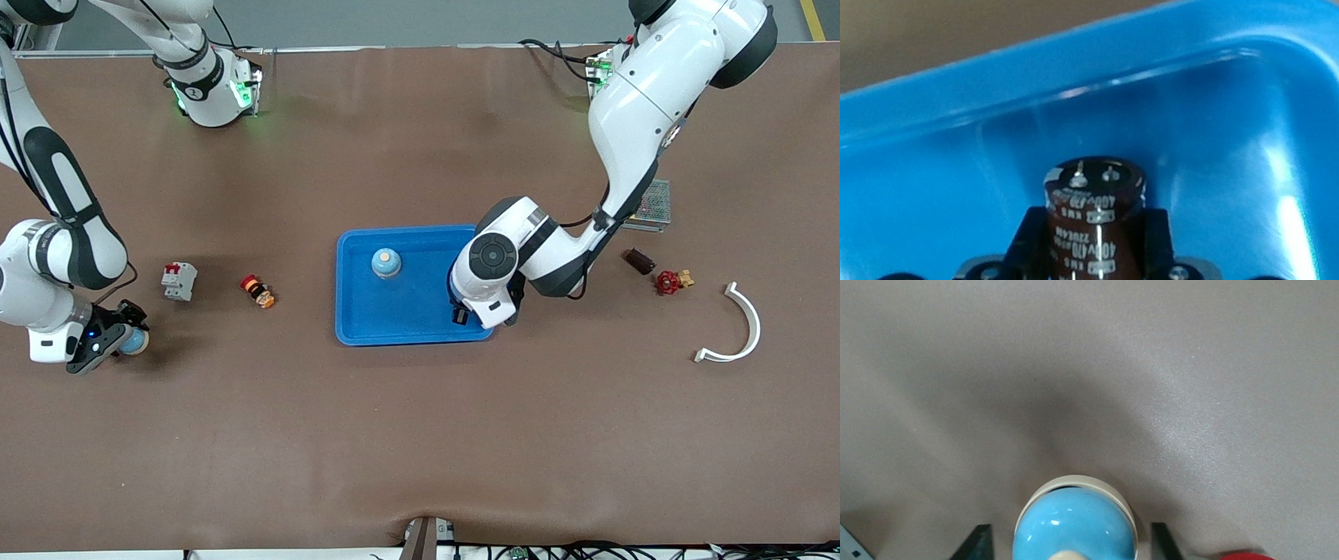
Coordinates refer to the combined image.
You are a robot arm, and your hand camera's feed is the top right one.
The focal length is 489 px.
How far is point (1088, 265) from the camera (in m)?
0.13
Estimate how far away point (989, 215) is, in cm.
17.9
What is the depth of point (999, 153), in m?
0.17
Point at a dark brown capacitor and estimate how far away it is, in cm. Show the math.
Pixel: (1094, 246)
Endpoints: (1051, 246), (1142, 246)
Size in the image = 1142 - 1051 = 91 px
Real size ~ 2.6 cm
Depth = focal length * real size / size in the image = 489 * 2.6 / 91 = 14.0 cm
